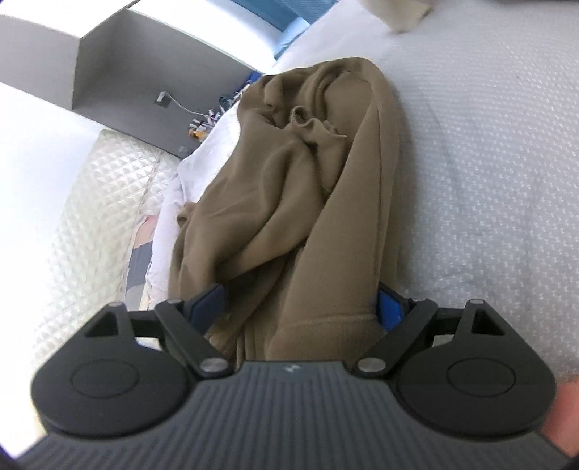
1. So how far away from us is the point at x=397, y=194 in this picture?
8.0 in
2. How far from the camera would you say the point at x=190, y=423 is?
1.6 in
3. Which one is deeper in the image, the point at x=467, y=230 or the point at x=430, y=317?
The point at x=467, y=230
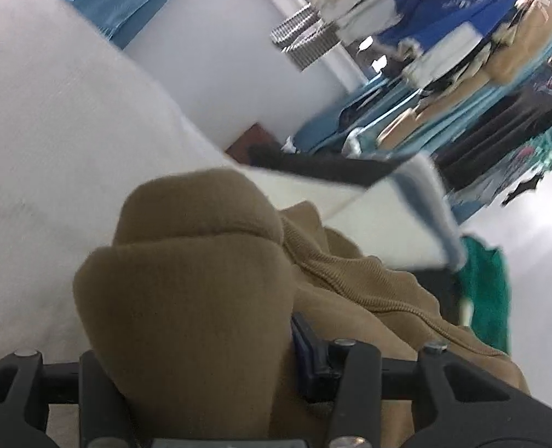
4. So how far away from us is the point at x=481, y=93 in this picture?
56.1 in
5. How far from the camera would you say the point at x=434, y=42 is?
47.0 in
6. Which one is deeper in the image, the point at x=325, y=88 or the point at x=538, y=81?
The point at x=325, y=88
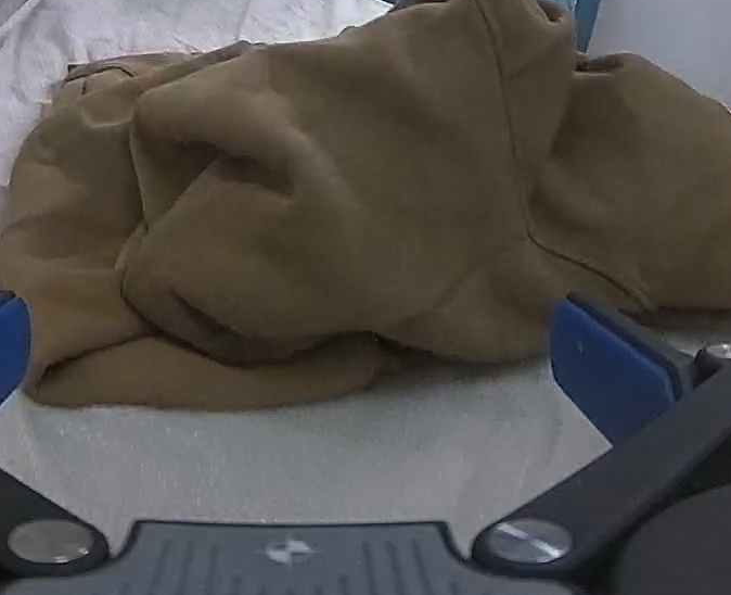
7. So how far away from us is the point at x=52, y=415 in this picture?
17.1 in
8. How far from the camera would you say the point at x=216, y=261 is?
18.1 in
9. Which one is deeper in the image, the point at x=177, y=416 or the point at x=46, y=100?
The point at x=46, y=100
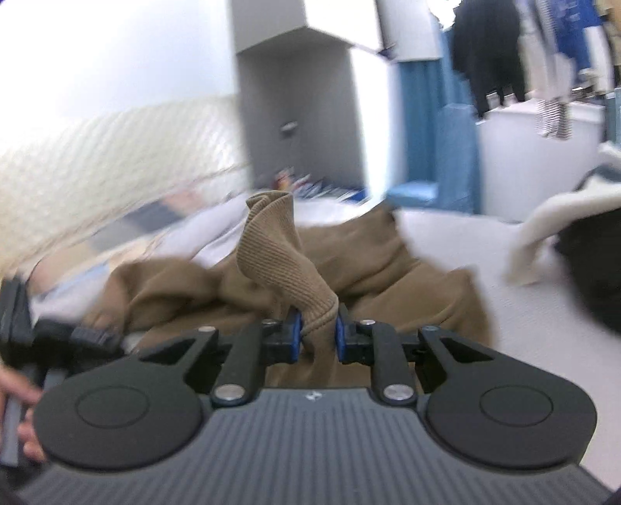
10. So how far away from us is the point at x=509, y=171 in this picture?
71.9 in
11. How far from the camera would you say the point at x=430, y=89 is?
73.0 in
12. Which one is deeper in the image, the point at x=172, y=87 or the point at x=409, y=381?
The point at x=172, y=87
